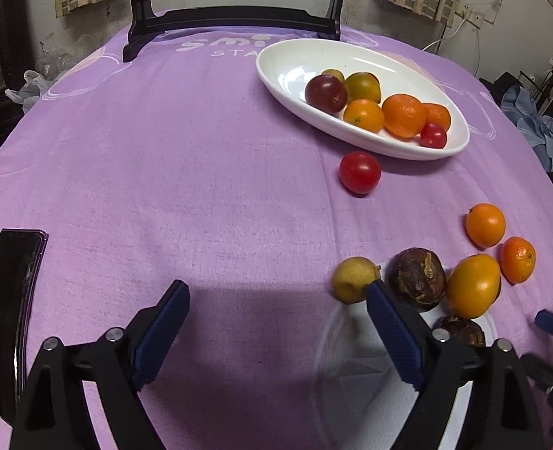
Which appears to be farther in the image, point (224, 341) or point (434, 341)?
point (224, 341)

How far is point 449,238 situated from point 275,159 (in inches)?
6.10

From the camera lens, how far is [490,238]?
14.8 centimetres

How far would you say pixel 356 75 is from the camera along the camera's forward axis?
0.21 meters

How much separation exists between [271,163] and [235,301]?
105 millimetres

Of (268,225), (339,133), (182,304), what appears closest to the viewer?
(182,304)

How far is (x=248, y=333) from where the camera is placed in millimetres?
123

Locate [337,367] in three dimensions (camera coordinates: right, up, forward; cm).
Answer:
(3.3, -7.7, 11.7)

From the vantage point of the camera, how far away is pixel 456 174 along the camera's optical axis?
0.694 feet

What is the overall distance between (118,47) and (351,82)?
0.41 m

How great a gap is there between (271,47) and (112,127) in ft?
0.66

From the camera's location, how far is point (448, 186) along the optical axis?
0.652 ft

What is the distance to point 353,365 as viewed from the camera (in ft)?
0.39

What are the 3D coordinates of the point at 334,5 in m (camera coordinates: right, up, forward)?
(0.095, 0.357, 0.285)

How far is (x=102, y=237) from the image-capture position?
0.451ft

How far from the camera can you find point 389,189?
186 millimetres

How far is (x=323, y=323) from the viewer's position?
12.9cm

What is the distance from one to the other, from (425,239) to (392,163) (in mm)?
77

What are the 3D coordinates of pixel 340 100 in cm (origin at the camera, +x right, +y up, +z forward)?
(5.6, 10.8, 19.4)

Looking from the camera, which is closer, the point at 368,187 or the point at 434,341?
the point at 434,341

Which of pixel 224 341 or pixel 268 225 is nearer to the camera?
pixel 224 341

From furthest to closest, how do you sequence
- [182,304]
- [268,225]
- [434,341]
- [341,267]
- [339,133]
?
1. [339,133]
2. [268,225]
3. [341,267]
4. [182,304]
5. [434,341]

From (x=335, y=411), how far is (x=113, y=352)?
110 millimetres
